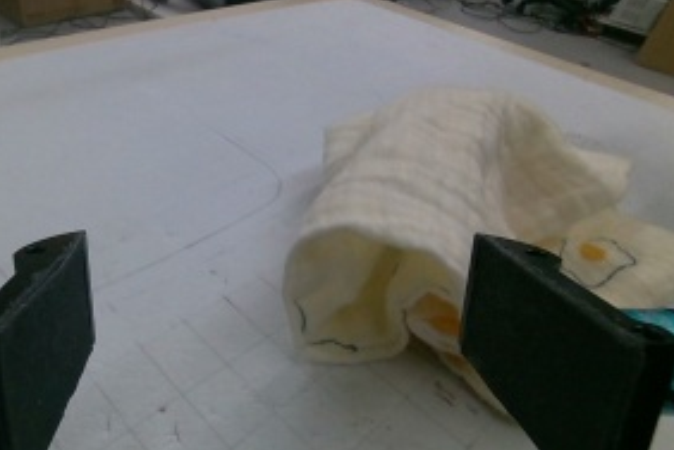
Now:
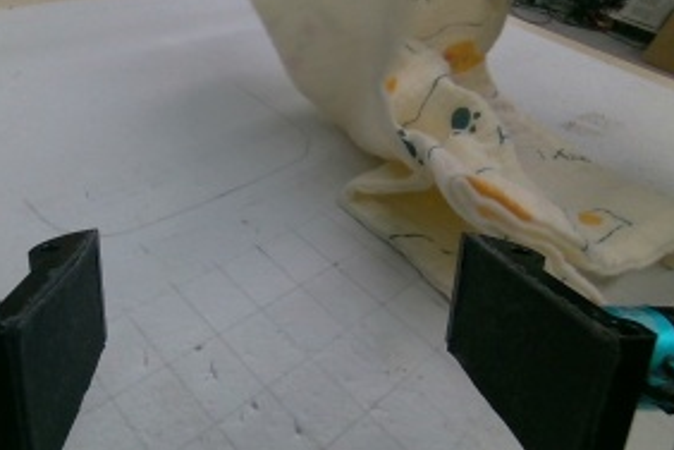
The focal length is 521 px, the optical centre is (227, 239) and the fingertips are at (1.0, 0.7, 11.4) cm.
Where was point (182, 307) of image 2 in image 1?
[147, 367]
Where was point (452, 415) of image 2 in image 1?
out of view
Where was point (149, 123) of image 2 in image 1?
[119, 174]
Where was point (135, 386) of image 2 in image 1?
out of view
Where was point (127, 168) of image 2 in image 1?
[97, 223]
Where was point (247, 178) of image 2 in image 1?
[216, 226]
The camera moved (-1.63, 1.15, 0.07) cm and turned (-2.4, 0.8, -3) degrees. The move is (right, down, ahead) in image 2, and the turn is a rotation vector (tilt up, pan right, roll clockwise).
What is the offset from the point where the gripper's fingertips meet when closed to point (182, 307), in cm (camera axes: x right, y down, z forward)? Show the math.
In image 1: (147, 367)
Lens distortion: small
With the camera's turn undone = (147, 367) rotated by (2.4, -0.8, 3) degrees = (134, 340)
Shift in x = 134 - 182 = -48 px
Pixels from centre = 134 - 227 = -93 px
Depth = (focal length · move right - pixels from centre · move ahead) / shift = (521 · (-1.63) - (-93) · 0.07) / (-48) = (-849.23 - (-6.51)) / (-48) = -842.72 / (-48) = 17.6 cm
Right of the camera = (x - centre x) · depth / focal length = (182 - 227) · 17.6 / 521 = -1.5 cm
Down from the camera = (y - centre y) · depth / focal length = (307 - 239) · 17.6 / 521 = 2.3 cm
Offset = (right, down, depth) - fingertips = (-1.5, 2.3, 17.6) - (1.0, 0.7, 11.4) = (-2.5, 1.6, 6.2) cm
Between the fingers? no
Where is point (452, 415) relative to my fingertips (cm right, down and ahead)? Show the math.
In image 1: out of view, so can't triangulate
Depth by eye ≈ 16.0 cm
Right of the camera = (x - centre x) · depth / focal length = (452 - 227) · 16.0 / 521 = 6.9 cm
Down from the camera = (y - centre y) · depth / focal length = (415 - 239) · 16.0 / 521 = 5.4 cm
Offset = (right, down, depth) - fingertips = (6.9, 5.4, 16.0) - (1.0, 0.7, 11.4) = (5.9, 4.7, 4.6) cm
Between the fingers? no
